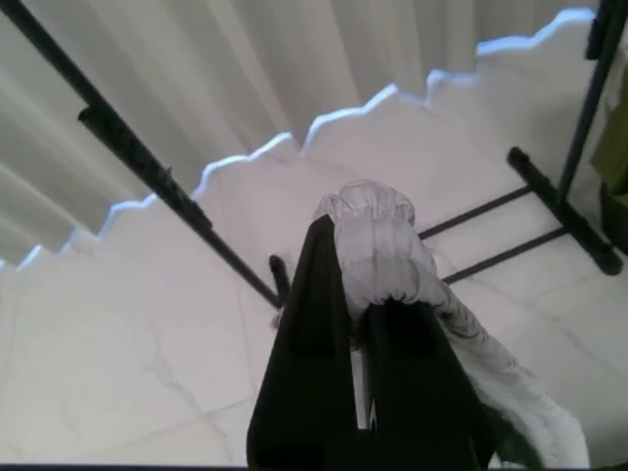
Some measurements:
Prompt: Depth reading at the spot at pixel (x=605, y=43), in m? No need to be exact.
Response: 0.7 m

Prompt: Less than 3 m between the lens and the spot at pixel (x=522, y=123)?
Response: Yes

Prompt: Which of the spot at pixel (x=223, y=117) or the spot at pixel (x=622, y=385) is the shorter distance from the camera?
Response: The spot at pixel (x=622, y=385)

